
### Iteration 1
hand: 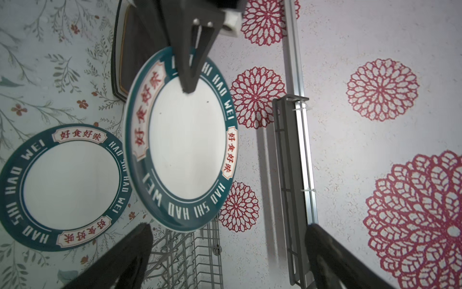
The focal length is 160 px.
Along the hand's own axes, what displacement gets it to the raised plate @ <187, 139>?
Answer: 50 millimeters left; 6 millimeters up; 107 millimeters forward.

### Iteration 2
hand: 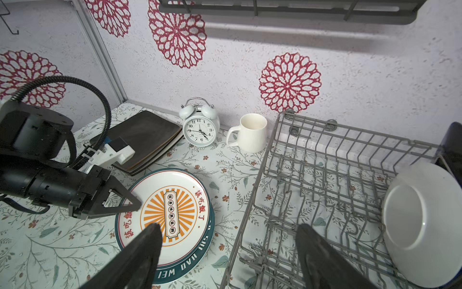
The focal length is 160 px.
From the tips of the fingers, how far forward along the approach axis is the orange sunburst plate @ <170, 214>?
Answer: 182 millimeters.
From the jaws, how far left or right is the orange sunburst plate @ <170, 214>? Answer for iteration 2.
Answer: 130 millimeters left.

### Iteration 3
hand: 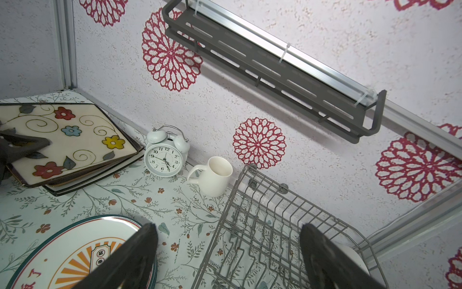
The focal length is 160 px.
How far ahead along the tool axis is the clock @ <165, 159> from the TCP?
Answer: 317 millimeters.

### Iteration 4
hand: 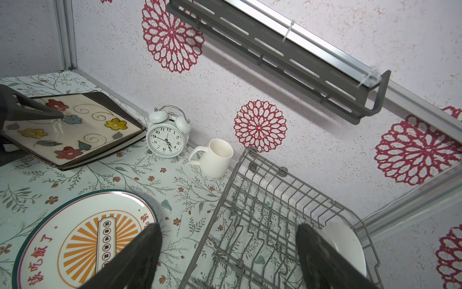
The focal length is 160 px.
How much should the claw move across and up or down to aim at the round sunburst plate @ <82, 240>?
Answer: 246 millimeters left; 170 millimeters down.
